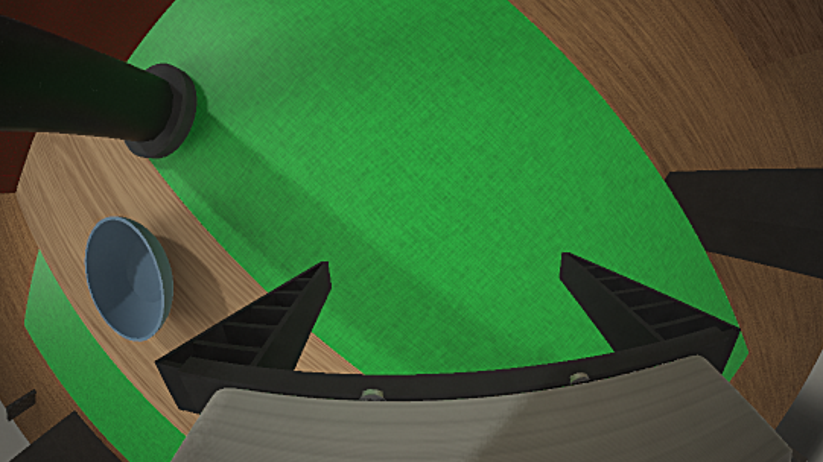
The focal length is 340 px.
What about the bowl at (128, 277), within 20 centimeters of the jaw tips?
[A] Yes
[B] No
B
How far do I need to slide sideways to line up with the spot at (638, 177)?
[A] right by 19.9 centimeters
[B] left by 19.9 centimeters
A
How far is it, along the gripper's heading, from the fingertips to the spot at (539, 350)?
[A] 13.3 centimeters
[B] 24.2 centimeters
A
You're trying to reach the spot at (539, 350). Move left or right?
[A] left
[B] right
B
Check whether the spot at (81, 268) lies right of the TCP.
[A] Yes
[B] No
B
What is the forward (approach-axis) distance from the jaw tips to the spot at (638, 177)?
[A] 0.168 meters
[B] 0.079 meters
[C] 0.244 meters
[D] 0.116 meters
A
